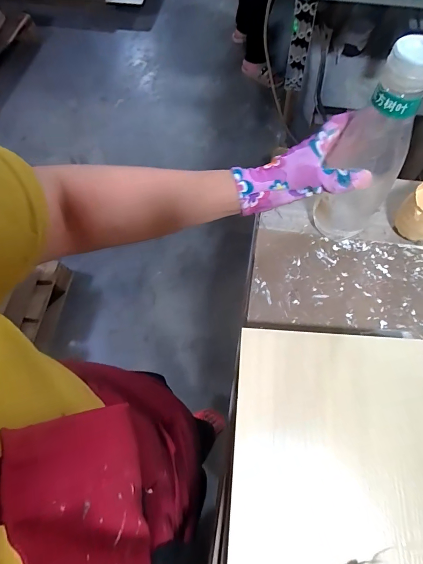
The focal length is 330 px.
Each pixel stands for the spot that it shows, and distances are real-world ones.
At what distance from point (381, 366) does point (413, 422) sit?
5.9 cm

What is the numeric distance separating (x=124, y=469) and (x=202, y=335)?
110.9cm

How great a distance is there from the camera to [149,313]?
140.7 cm

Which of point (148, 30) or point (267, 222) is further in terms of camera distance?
point (148, 30)

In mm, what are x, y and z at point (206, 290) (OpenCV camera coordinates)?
(-18, 32, 1397)

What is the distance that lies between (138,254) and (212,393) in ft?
2.30

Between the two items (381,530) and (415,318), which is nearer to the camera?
(381,530)

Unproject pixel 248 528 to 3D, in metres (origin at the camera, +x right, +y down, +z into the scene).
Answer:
(0.035, 0.225, 0.301)

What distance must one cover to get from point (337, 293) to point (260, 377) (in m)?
0.15

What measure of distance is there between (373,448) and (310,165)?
0.29 metres

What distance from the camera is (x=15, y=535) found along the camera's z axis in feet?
0.46

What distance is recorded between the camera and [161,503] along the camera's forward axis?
31.2 centimetres

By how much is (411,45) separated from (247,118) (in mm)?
1890

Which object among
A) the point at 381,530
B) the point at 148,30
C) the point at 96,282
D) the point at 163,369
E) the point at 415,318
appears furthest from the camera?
the point at 148,30

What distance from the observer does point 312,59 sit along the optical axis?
1142 millimetres

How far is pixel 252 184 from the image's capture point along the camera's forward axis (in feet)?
1.12

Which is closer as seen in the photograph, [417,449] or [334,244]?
[417,449]

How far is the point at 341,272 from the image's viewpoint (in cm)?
42.3

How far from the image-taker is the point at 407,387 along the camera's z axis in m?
0.33

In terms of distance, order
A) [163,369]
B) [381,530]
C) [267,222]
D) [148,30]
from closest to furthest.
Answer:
[381,530] < [267,222] < [163,369] < [148,30]

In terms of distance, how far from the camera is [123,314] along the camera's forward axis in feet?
4.71

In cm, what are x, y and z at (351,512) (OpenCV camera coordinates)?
(13.1, 21.3, 29.8)

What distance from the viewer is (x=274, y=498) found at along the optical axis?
0.31 metres
